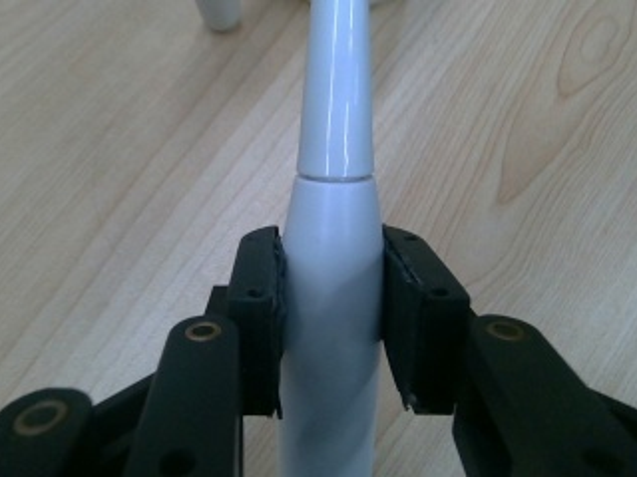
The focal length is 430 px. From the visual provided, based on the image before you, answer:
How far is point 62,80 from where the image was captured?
0.599 ft

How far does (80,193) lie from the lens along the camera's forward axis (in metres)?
0.18

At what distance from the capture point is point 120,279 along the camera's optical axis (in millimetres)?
172

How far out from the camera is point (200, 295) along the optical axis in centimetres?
17.3

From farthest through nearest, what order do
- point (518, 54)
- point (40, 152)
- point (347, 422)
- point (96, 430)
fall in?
point (518, 54), point (40, 152), point (347, 422), point (96, 430)

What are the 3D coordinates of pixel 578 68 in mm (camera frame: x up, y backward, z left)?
(75, -198, -113)

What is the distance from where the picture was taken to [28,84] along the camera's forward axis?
0.18m

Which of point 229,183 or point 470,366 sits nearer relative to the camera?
point 470,366

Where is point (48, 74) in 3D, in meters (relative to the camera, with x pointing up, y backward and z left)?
(0.073, -0.183, 0.121)

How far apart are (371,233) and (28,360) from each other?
0.508ft

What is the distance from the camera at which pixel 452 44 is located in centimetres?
19.6

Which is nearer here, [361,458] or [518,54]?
[361,458]

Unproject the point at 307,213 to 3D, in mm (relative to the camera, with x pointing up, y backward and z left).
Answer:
(5, -91, 3)

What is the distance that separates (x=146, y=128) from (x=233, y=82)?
43 mm

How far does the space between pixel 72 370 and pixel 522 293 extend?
0.604 feet

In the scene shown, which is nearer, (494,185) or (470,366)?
(470,366)

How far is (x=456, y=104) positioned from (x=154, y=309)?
15.5 cm

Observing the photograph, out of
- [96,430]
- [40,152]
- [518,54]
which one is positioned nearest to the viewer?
[96,430]

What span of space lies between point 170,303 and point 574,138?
18.4 centimetres

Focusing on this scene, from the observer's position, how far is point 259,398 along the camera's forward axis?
7.9 cm

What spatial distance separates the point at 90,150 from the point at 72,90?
0.097 ft

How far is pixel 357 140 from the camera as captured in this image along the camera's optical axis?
89 millimetres

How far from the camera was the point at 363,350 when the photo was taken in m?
0.10
